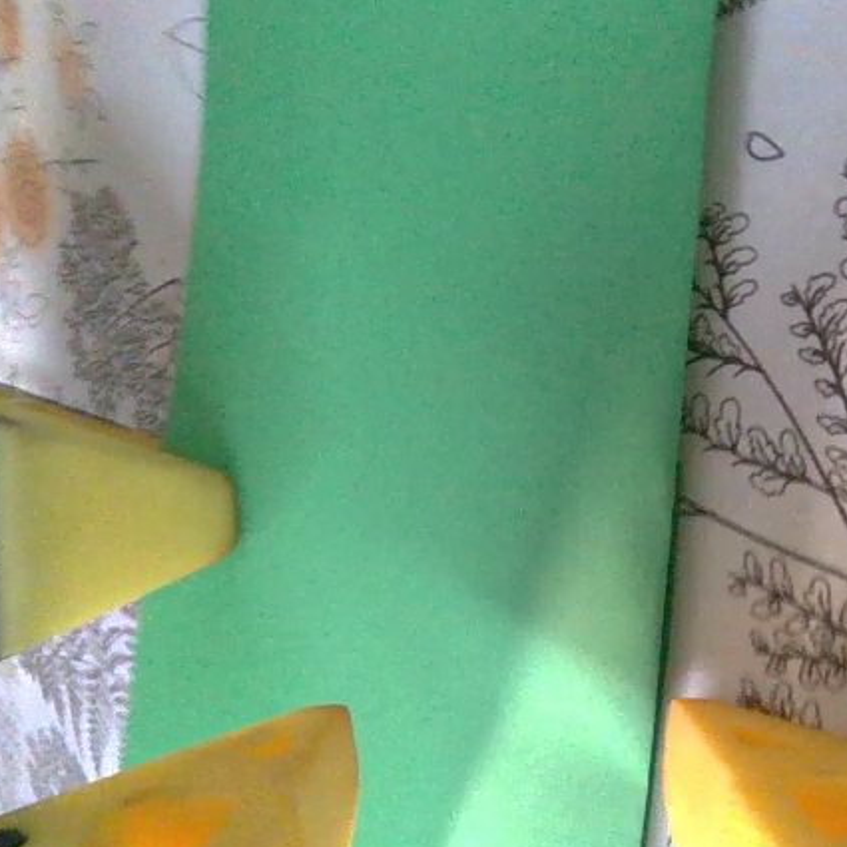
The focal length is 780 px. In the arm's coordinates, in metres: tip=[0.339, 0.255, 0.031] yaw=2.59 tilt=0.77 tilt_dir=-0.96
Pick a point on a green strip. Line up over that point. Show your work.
Green strip: pixel (437, 305)
Where the gripper would land: (586, 693)
Error right in the image ~ -0.025 m
Error up in the image ~ 0.052 m
Image right, in the arm's axes = (cos(yaw), sin(yaw)) = (cos(2.59), sin(2.59)) = (-0.852, 0.524)
Image up, in the arm's axes = (-sin(yaw), cos(yaw)) = (-0.524, -0.852)
Move = error right * image right + error up * image up = -0.025 * (-0.852, 0.524) + 0.052 * (-0.524, -0.852) = (-0.006, -0.057) m
New position = tip + move = (0.339, 0.255) + (-0.006, -0.057) = (0.333, 0.198) m
Length of the move = sqrt((-0.006)**2 + (-0.057)**2) = 0.057 m
Lined up before moving (within 0.02 m)? 0.057 >= 0.02, so no
